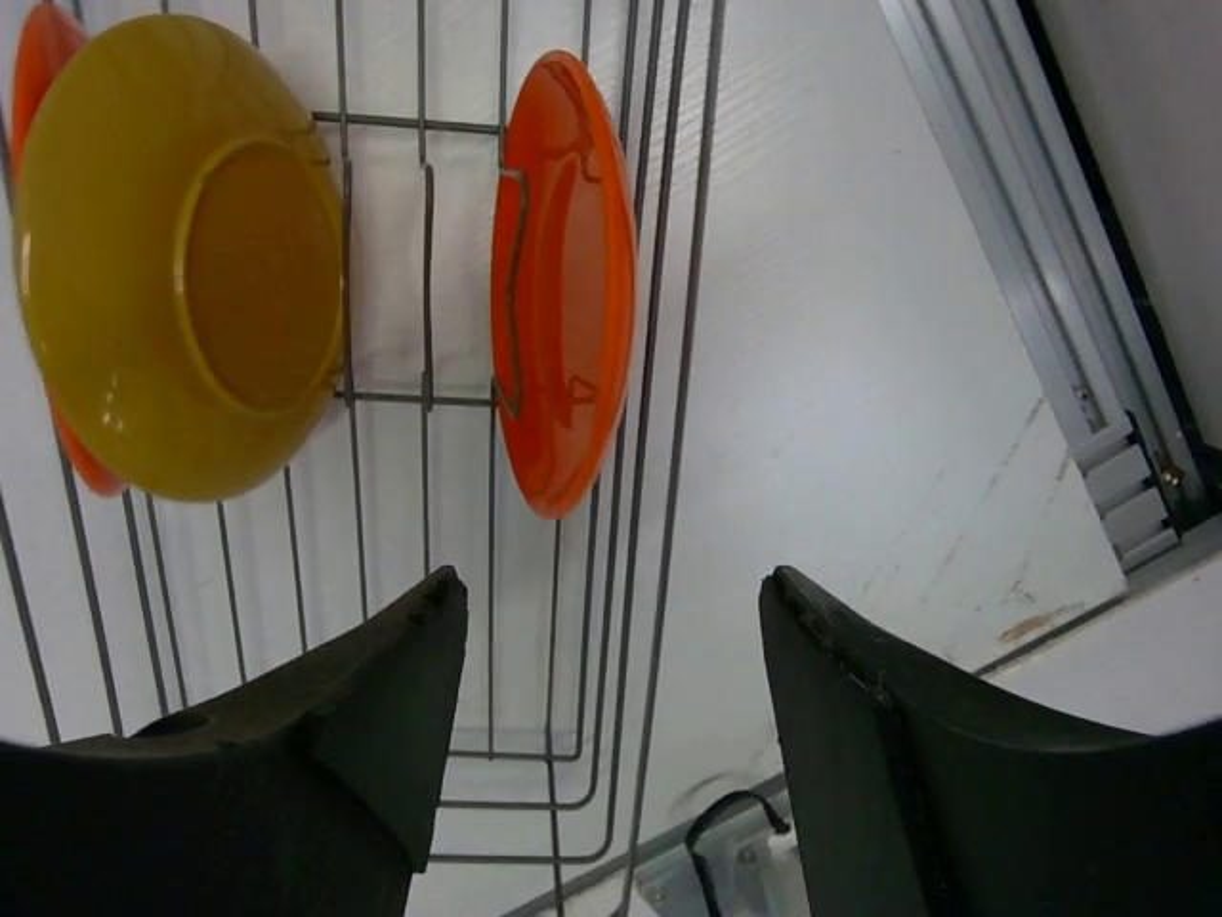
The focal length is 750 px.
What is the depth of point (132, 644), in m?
0.37
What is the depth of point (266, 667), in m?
0.38
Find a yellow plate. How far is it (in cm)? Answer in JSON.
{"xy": [176, 239], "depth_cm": 20.3}
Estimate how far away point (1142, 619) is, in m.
0.40
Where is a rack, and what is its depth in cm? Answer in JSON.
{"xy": [669, 67], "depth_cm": 29.7}
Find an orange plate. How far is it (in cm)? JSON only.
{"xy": [575, 287], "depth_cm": 21.3}
